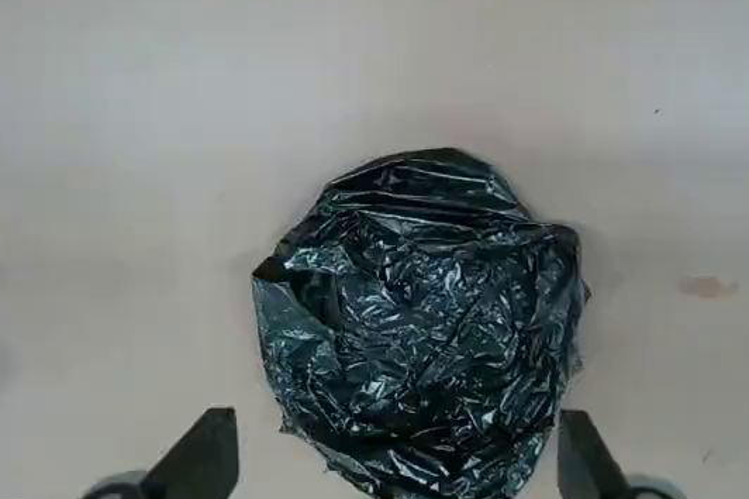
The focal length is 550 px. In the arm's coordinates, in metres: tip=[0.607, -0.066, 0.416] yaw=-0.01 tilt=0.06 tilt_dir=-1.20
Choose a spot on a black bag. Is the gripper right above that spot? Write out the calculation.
Black bag: at (421, 333)
Where the gripper would land: (419, 224)
Offset right in the picture ≈ 0.001 m
Offset up in the picture ≈ -0.121 m
Picture right, in the arm's axes = (cos(yaw), sin(yaw)) = (cos(-0.01), sin(-0.01)) = (1.000, -0.010)
Picture up, in the arm's axes = (-sin(yaw), cos(yaw)) = (0.010, 1.000)
Move = offset right × picture right + offset up × picture up = 0.001 × (1.000, -0.010) + (-0.121) × (0.010, 1.000) = (0.000, -0.121) m
New position = tip + move = (0.607, -0.066) + (0.000, -0.121) = (0.607, -0.187) m
Distance to move = √(0.000² + (-0.121)²) = 0.121 m
Lined up (within 0.02 m)? 0.121 ≥ 0.02, so no
